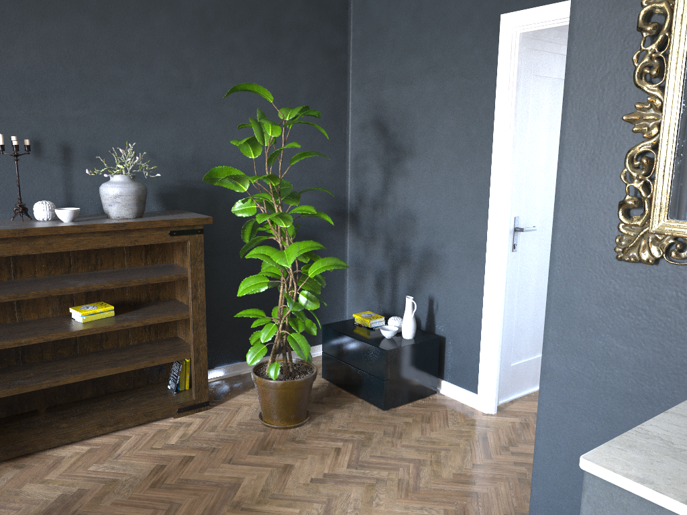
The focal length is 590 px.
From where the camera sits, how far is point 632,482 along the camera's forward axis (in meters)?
1.07

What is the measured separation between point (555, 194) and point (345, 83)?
110 inches

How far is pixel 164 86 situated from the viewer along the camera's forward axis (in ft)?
11.6

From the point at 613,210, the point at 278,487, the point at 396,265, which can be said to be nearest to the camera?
the point at 613,210

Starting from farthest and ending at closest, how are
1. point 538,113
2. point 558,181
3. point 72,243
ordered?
point 538,113 > point 72,243 > point 558,181

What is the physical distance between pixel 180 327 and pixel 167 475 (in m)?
1.09

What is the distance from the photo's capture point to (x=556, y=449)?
1918 millimetres

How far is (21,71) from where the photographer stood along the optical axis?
3.08 metres

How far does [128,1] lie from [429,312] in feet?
8.50

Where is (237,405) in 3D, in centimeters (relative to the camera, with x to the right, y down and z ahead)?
(-65, 85, 365)

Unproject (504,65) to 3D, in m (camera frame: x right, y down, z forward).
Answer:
(0.87, -1.09, 3.22)

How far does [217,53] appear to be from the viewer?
3696 millimetres

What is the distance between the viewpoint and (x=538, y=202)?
365 cm

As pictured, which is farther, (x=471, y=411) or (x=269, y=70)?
(x=269, y=70)

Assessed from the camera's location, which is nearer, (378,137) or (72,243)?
(72,243)

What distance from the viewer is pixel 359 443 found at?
10.5 feet

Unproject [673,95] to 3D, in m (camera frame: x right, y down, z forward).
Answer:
(0.83, -0.43, 1.49)

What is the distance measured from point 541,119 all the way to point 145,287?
258 centimetres

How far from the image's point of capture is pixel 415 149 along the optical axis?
12.7 feet

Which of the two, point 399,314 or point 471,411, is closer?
point 471,411

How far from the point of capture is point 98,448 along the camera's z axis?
3.10m

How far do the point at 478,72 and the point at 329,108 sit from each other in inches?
48.0

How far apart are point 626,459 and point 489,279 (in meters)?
2.35
